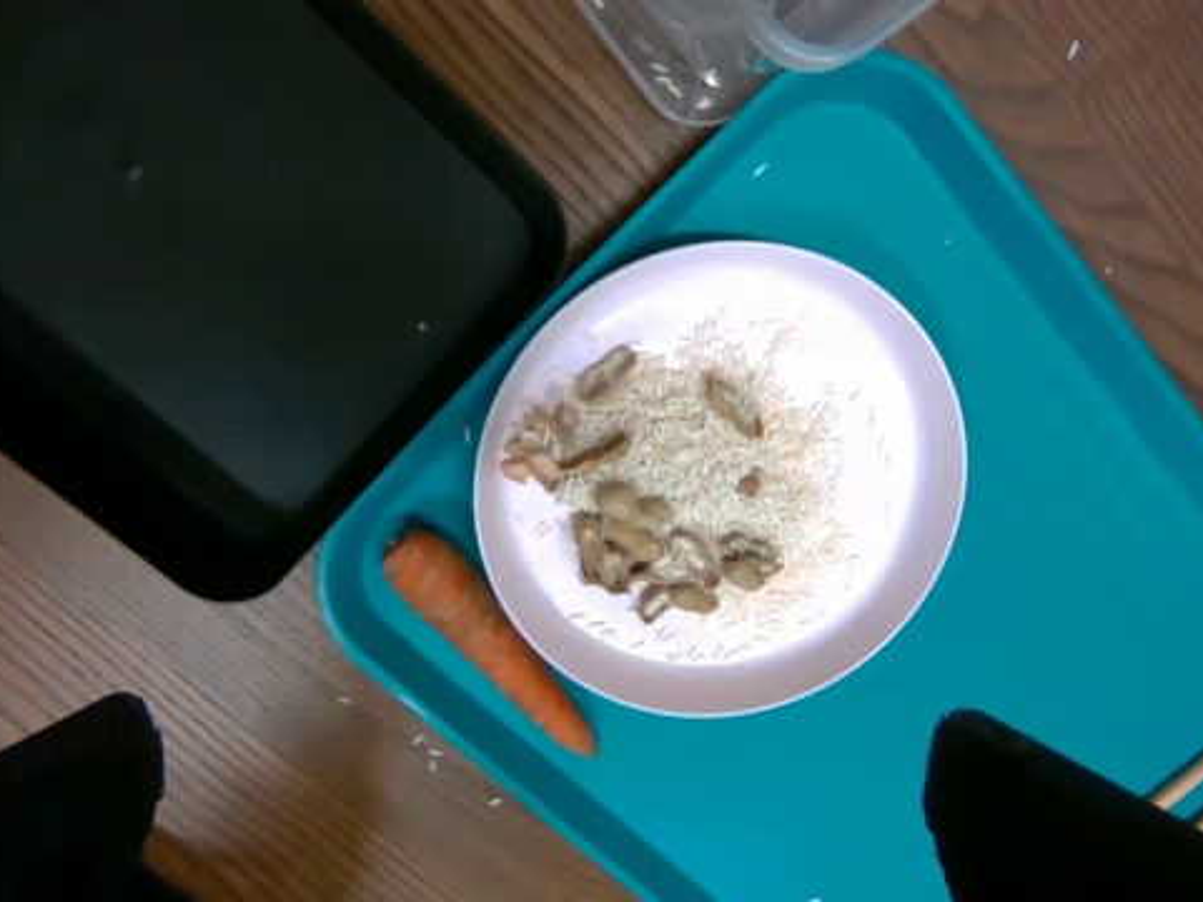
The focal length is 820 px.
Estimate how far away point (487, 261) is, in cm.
29.8
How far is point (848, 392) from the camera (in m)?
0.31
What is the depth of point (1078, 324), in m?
0.31
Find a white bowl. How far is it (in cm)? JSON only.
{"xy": [758, 289], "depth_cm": 30.0}
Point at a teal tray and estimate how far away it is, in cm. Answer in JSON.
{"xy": [1131, 610], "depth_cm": 35.0}
